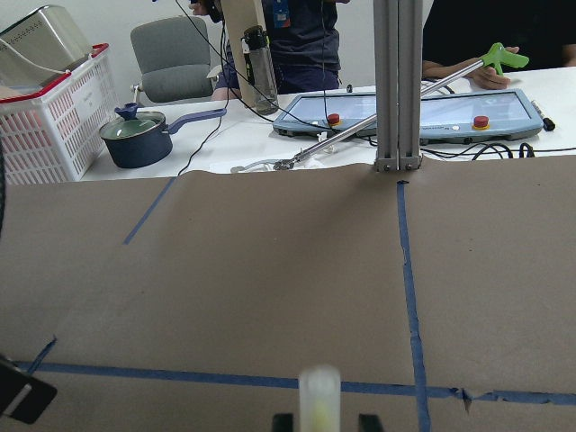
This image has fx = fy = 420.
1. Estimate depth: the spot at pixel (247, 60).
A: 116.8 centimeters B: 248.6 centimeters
A
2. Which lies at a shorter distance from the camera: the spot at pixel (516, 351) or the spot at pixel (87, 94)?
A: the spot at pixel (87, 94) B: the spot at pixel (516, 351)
B
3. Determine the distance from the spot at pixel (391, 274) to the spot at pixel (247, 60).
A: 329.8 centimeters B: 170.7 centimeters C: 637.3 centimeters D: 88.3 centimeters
D
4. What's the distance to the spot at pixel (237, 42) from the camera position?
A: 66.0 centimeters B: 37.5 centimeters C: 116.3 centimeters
C
